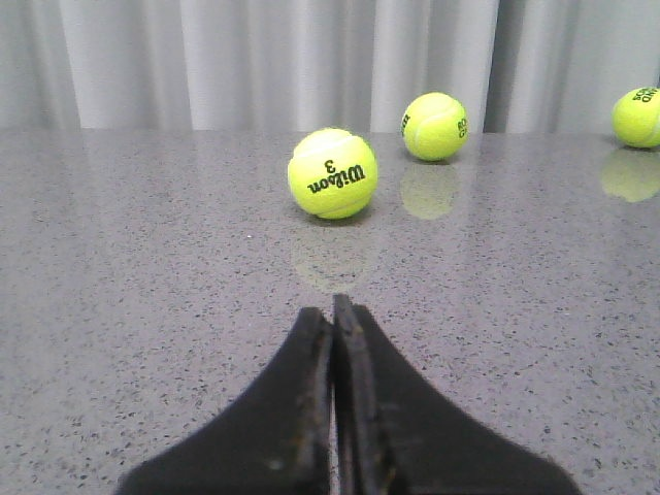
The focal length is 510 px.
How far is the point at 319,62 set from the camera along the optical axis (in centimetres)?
58.3

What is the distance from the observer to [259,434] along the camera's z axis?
0.216 feet

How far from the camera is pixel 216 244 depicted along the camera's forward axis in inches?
13.40

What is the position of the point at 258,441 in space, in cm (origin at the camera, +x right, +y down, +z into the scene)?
(-0.9, 2.7, 6.4)

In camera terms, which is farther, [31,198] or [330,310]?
[31,198]

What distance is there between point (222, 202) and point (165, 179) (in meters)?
0.09

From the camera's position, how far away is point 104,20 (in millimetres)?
582

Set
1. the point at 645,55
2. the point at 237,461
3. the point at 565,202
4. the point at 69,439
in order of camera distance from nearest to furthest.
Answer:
the point at 237,461
the point at 69,439
the point at 565,202
the point at 645,55

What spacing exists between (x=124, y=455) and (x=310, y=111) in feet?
1.56

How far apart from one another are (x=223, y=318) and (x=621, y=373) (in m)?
0.19

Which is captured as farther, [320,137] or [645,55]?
[645,55]

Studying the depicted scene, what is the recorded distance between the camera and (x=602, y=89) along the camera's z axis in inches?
24.16

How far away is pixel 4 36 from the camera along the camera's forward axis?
1.957 feet

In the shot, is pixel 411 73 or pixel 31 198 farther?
pixel 411 73

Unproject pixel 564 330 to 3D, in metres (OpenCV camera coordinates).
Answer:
(0.117, 0.052, 0.256)

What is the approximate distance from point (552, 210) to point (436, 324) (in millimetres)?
195

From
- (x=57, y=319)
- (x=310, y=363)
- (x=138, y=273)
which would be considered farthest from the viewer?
(x=138, y=273)

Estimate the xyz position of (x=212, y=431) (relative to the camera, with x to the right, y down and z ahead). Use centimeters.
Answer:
(-1.5, 2.7, 6.6)

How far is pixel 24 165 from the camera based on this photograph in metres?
0.50

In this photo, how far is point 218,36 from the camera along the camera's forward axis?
1.926 feet

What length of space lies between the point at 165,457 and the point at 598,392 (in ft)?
0.69

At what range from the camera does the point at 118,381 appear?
0.22m
